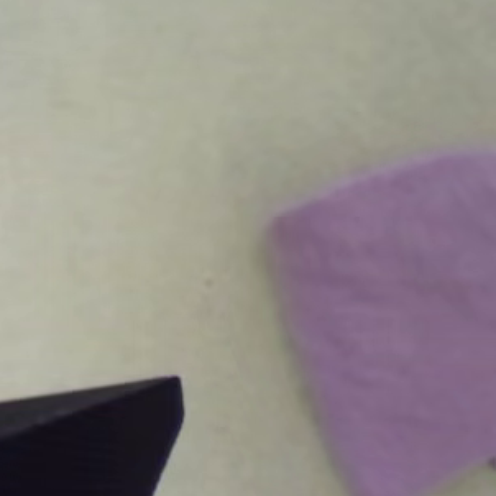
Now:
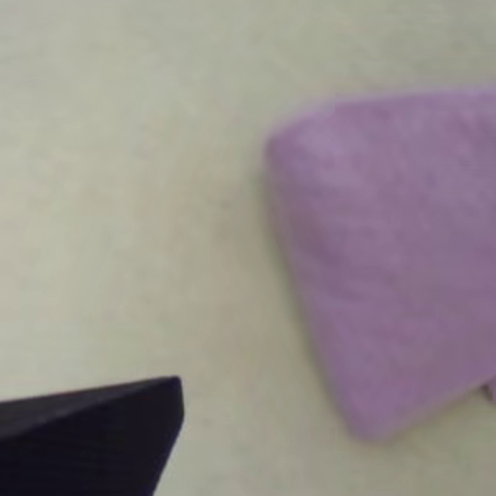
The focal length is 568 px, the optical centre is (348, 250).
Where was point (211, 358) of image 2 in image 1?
[198, 439]
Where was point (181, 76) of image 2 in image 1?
[162, 138]
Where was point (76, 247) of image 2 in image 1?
[58, 323]
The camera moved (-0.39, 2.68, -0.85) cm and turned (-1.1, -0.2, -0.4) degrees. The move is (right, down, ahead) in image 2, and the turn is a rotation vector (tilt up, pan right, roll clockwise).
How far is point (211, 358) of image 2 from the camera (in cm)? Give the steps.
Same point in image 1: (198, 439)
Lens distortion: too large to triangulate
Depth ~ 22.0 cm
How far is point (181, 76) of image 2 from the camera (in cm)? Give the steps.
Same point in image 1: (162, 138)
Lens distortion: too large to triangulate
Depth ~ 25.4 cm
